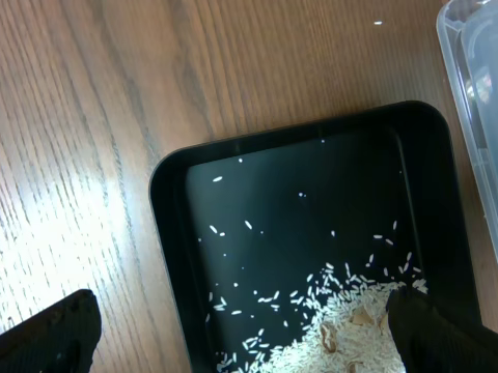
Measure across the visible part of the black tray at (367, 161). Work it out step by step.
Actual span ≈ 19.0 cm
Edge pixels: (166, 262), (459, 208)
Span in pixels = √((459 − 166)² + (262 − 208)²) = 298 px
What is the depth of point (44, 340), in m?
0.072
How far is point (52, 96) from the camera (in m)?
0.227
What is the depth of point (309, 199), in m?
0.243
